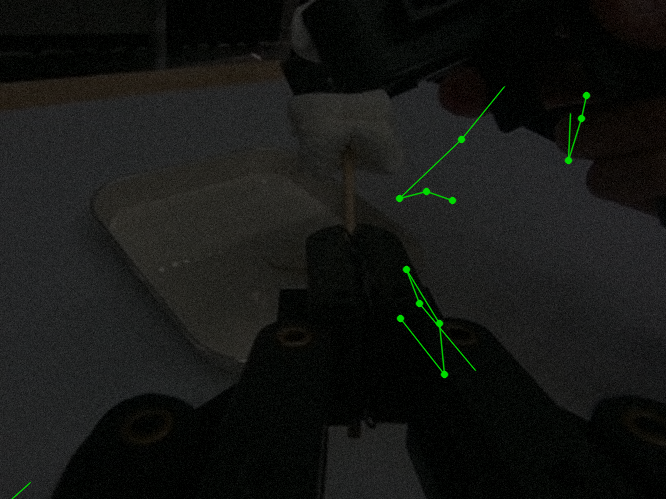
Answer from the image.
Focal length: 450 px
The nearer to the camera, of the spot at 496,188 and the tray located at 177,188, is the tray located at 177,188.
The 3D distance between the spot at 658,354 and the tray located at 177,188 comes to 30.9 cm.
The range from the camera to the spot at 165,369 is 19.1 cm.
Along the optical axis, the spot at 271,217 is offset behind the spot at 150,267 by 5.7 cm.
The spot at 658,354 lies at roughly 27.7 cm from the camera.
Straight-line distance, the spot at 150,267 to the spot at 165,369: 6.4 cm.
